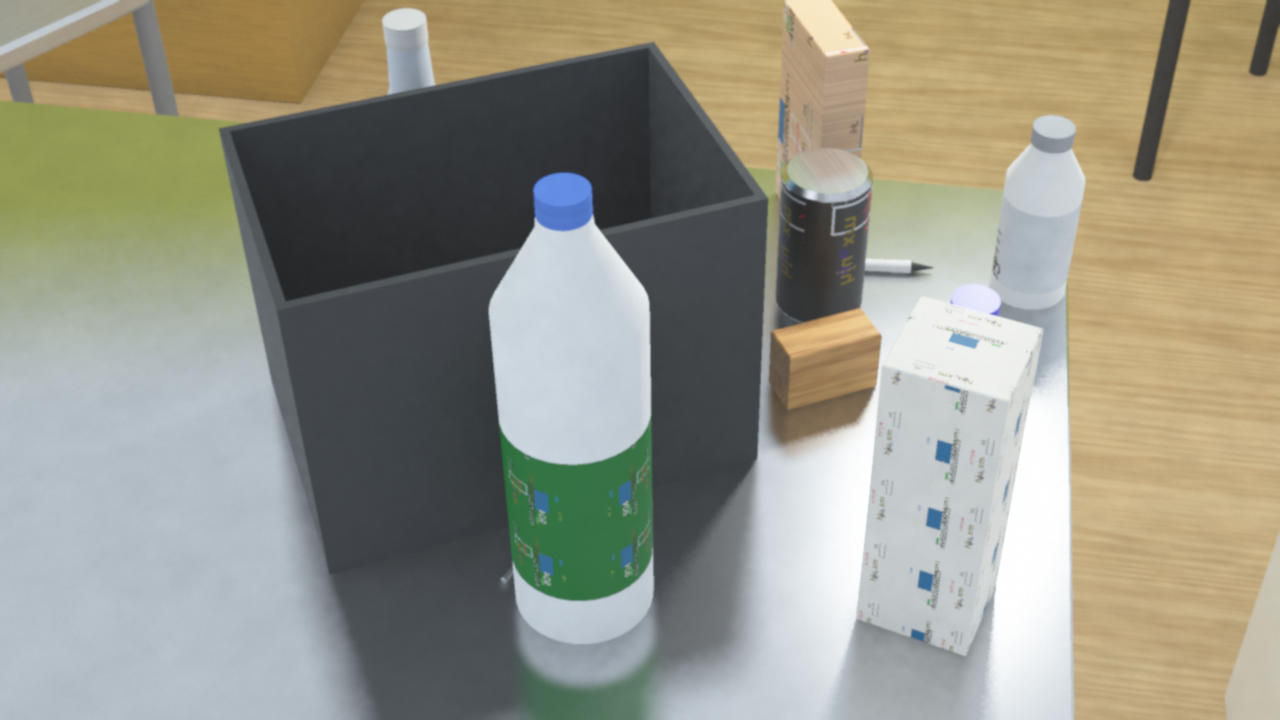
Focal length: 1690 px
Does the camera see the box at (x=944, y=470) at a greater distance than the bottle at (x=1039, y=218)? (Y/N)

N.

Does the camera see point (x=451, y=40) at a greater distance than the can at (x=822, y=233)? (Y/N)

Y.

Does the camera see point (x=576, y=483) at a greater distance than point (x=1269, y=271)? (Y/N)

N.

Does the camera see point (x=101, y=63) at a greater distance than point (x=53, y=239)? (Y/N)

Y.

I'd like the distance from the camera to point (x=210, y=28). In feet, please. A rough figure will do. Don't use digits.

Nine feet.

Checking: how far is point (x=1075, y=285) from my camera right now (feet)? A rough figure will do. Don't use digits.

Eight feet.

So how far is the can at (x=822, y=233) from the box at (x=944, y=470) (feet)? A rough figure will do. Don't use digits.

One foot.

